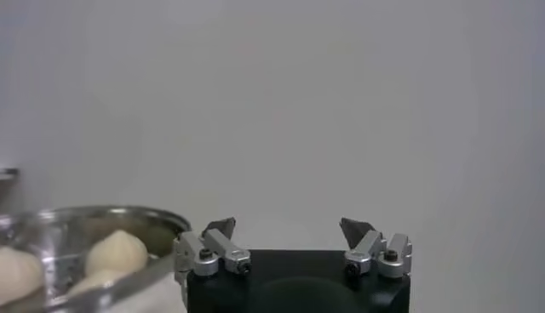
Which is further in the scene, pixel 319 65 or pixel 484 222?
pixel 319 65

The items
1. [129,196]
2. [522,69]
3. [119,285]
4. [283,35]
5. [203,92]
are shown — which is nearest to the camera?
[119,285]

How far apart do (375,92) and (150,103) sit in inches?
19.29

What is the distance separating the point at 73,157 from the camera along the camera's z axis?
0.735 meters

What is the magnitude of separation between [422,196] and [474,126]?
0.126 m

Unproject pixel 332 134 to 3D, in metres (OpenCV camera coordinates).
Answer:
(0.099, -0.040, 0.485)

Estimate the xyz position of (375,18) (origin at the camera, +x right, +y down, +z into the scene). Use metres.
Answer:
(0.166, -0.232, 0.461)

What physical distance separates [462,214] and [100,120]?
795 mm

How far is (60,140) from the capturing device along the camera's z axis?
75.2 centimetres

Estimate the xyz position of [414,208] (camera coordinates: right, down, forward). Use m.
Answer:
(0.220, 0.081, 0.440)

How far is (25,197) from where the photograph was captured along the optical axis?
80.3 cm

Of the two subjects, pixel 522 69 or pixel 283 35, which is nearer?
pixel 522 69

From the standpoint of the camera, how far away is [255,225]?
54.6 cm

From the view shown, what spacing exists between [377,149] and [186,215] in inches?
16.58

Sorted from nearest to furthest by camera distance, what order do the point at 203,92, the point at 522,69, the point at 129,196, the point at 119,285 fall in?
the point at 119,285 < the point at 522,69 < the point at 203,92 < the point at 129,196

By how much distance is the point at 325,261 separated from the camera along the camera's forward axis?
158 mm

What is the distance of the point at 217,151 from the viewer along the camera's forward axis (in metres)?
0.581

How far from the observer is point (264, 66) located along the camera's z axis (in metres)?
0.540

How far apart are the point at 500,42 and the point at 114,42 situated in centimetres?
77.9

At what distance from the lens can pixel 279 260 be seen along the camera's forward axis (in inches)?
6.24

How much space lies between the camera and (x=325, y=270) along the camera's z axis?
0.150 m

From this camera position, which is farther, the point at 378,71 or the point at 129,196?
the point at 129,196

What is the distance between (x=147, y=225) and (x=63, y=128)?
53.2cm
